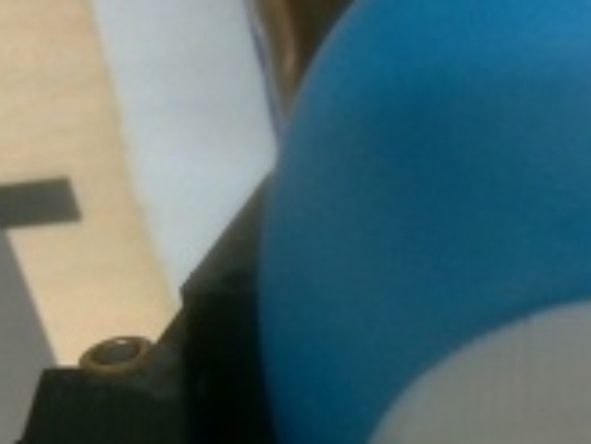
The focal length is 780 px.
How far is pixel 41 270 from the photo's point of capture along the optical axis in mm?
410

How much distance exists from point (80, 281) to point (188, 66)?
12.9 centimetres

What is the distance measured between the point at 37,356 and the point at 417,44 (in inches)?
50.26

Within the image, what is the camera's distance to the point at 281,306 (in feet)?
0.28

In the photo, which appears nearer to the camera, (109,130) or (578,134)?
(578,134)

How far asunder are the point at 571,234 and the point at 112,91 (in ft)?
1.01

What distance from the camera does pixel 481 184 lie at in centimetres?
7.2

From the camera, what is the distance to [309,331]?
83mm

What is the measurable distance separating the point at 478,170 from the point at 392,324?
0.02m

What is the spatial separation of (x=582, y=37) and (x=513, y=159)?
1.4 centimetres

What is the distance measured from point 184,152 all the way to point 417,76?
0.905 ft

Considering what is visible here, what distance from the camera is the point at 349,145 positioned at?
3.20 inches

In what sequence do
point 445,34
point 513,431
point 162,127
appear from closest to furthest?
point 513,431, point 445,34, point 162,127

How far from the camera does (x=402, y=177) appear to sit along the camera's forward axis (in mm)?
76

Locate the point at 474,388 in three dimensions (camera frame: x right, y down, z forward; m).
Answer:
(0.015, 0.014, 0.063)

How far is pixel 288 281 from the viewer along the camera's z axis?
0.281ft

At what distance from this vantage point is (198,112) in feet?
1.11

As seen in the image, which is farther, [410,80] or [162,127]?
[162,127]

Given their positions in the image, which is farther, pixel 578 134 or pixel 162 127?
pixel 162 127

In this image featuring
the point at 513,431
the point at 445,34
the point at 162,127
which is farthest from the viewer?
the point at 162,127

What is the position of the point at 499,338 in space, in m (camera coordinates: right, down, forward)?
(0.018, 0.010, 0.067)

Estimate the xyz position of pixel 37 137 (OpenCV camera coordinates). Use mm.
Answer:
(-110, -38, 376)

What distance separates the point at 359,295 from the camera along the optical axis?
7.8 cm
